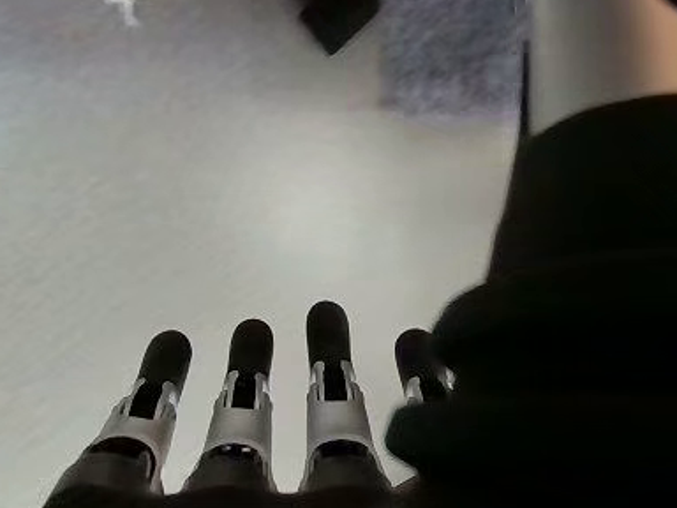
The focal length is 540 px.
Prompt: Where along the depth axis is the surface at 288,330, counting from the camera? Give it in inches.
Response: 26.7 inches, roughly.

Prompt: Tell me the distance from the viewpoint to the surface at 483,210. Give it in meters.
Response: 0.899 meters or so.

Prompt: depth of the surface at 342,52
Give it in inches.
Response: About 25.0 inches.

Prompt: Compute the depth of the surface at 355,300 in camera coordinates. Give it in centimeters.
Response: Maybe 74.7 centimeters.

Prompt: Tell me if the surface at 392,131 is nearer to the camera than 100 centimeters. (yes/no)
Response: yes

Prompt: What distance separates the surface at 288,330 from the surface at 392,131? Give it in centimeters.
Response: Best guess: 29.6 centimeters.

